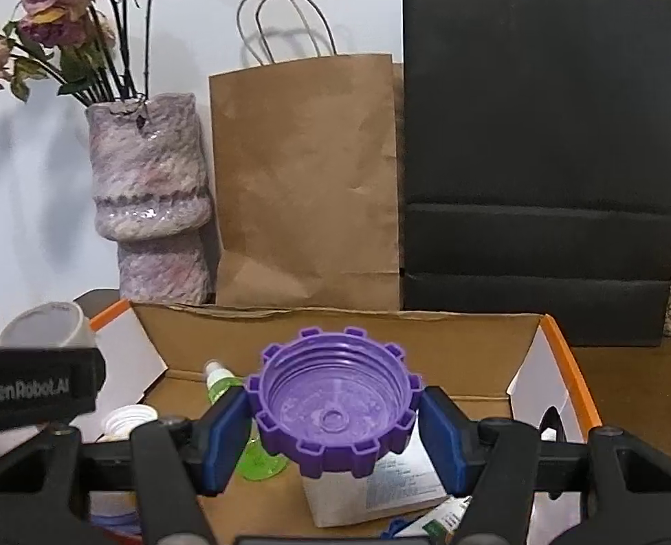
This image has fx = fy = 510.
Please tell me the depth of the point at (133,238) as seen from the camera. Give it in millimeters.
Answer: About 495 millimeters
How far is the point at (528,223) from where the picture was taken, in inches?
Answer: About 16.5 inches
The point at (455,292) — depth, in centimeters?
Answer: About 45.0 centimeters
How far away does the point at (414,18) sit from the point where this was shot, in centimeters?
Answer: About 39.6 centimeters
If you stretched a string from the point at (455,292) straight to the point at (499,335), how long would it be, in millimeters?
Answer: About 111 millimeters
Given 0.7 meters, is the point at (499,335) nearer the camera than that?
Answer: Yes
